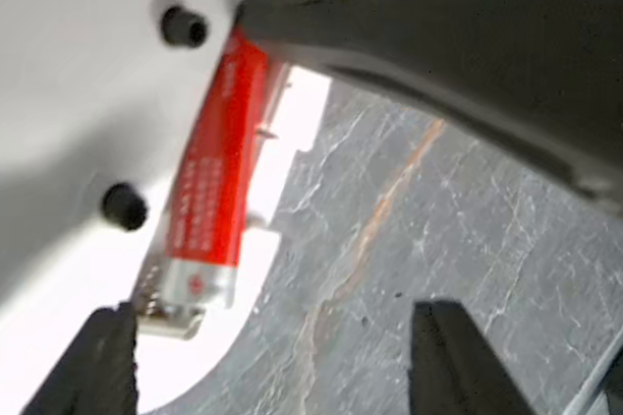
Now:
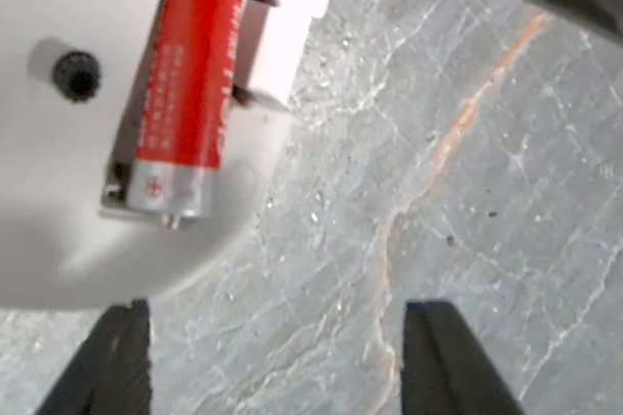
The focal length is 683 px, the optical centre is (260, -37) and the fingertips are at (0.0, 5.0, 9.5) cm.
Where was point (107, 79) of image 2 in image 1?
[150, 211]
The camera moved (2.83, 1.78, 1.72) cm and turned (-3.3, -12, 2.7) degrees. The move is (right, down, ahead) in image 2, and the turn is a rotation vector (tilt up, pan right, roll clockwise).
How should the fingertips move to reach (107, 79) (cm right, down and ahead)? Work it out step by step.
Same point in image 1: (150, 211)
Lens distortion: small
Without the rotation = (150, 211) rotated by (3.3, 12, -2.7) degrees = (305, 166)
Parallax in x = 305 − 107 = 198 px
Pixels from centre = 305 − 260 = 45 px
Depth = (focal length × move right − pixels from centre × move ahead) / parallax = (683 × 2.83 − 45 × 1.72) / 198 = (1932.89 − 77.4) / 198 = 1855.49 / 198 = 9.4 cm
Right of the camera = (x − centre x) × depth / focal length = (107 − 260) × 9.4 / 683 = -2.1 cm
Down from the camera = (y − centre y) × depth / focal length = (79 − (-37)) × 9.4 / 683 = 1.6 cm
Offset = (right, down, depth) − fingertips = (-2.1, 1.6, 9.4) − (0.0, 5.0, 9.5) = (-2.1, -3.4, -0.1) cm
Would the fingertips close on that exact spot? no
